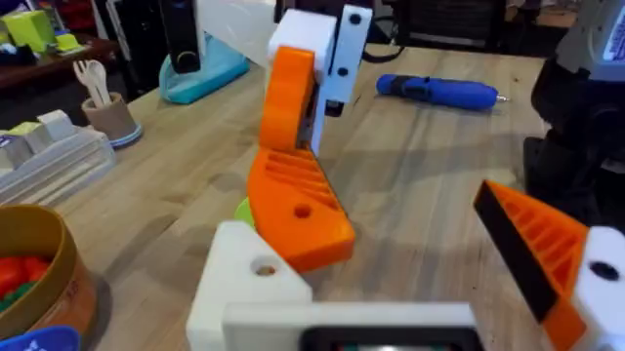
Query: Edge to edge, how wide is the screwdriver?
Result: 1.7 inches
Query: What's your best estimate of how long the screwdriver is?
Result: 9.3 inches
Query: Length of the straight line joining the screwdriver at 463,94 and the blue pouch at 183,88?
Result: 19.7 inches
Query: How much distance separates the camera from the blue pouch at 183,88?
Result: 26.2 inches
